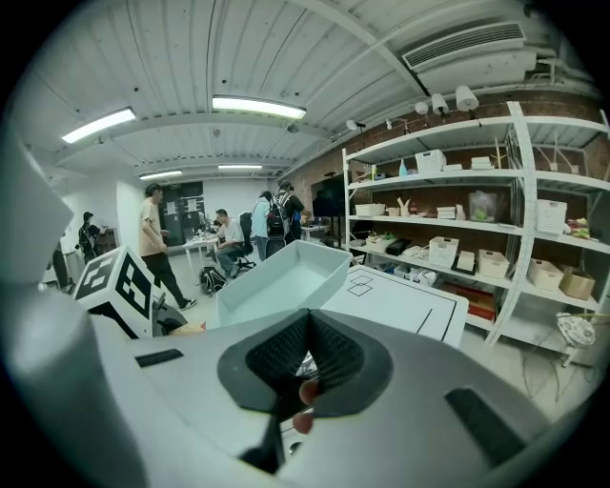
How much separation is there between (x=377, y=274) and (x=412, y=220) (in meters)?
0.965

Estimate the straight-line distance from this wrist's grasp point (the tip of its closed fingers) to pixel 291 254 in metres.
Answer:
0.208

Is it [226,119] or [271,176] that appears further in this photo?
[271,176]

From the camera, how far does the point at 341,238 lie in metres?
2.772

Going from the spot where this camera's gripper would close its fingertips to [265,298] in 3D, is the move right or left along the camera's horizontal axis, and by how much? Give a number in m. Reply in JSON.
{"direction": "left", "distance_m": 0.074}

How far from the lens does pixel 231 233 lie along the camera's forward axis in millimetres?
2415

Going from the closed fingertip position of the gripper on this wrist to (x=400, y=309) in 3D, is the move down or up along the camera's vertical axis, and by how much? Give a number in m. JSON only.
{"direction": "down", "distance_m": 0.188}

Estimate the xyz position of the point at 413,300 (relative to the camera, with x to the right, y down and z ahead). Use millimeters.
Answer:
(400, 230, 458)

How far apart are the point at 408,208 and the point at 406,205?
0.048 m

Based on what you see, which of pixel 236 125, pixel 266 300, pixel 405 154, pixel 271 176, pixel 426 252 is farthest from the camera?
pixel 271 176

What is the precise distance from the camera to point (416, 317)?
0.373 metres

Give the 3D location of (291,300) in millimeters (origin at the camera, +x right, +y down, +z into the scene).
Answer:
(-29, 98, 224)

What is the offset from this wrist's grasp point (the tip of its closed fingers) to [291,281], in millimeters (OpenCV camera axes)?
(-27, 26, 166)

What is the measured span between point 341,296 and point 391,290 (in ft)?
0.725

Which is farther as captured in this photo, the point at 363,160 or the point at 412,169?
the point at 363,160

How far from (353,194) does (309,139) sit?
2.186 m

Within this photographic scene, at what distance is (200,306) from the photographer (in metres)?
1.634

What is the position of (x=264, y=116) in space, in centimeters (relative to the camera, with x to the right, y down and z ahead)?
(-77.5, -216.7, 199.1)

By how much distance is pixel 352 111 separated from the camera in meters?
1.946

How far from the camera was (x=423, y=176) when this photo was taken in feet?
3.512

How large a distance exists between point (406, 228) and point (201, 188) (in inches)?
244.05

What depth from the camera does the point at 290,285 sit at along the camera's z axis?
26.3 centimetres

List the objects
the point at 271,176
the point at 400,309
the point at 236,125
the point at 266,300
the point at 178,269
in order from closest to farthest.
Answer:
1. the point at 266,300
2. the point at 400,309
3. the point at 236,125
4. the point at 178,269
5. the point at 271,176

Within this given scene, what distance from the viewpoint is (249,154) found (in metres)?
3.604

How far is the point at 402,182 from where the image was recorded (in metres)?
1.336

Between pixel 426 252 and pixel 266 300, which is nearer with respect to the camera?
pixel 266 300

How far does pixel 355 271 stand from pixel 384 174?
1.242 meters
